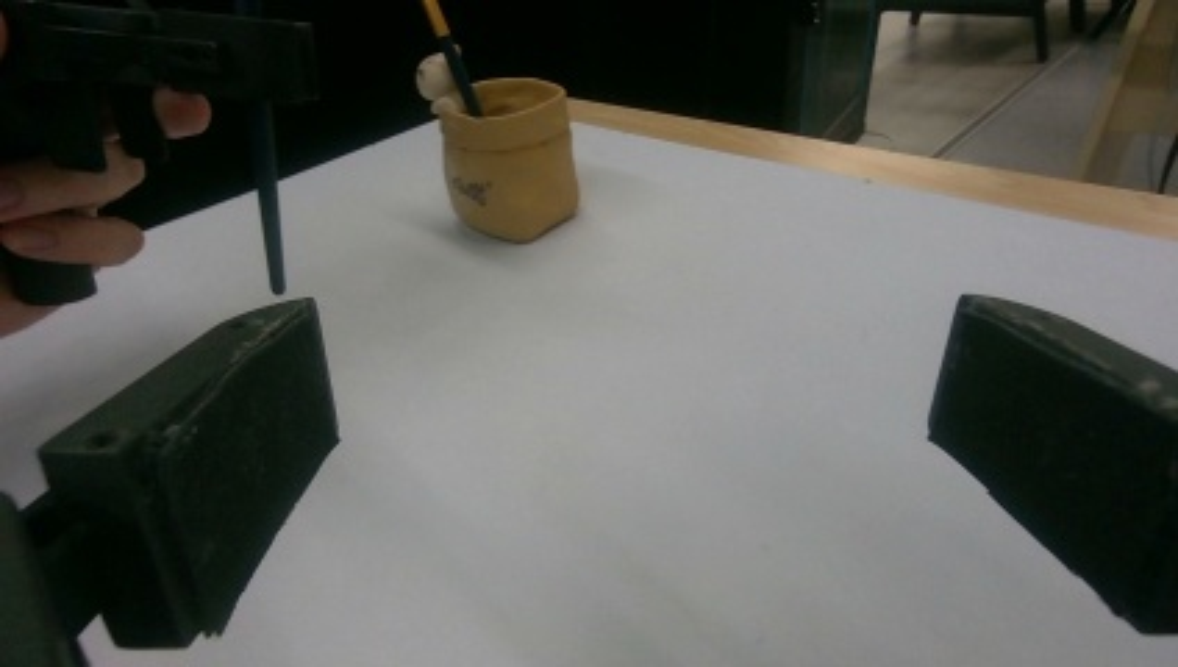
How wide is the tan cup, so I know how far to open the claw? around 0.076 m
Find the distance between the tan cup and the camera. around 0.328 m
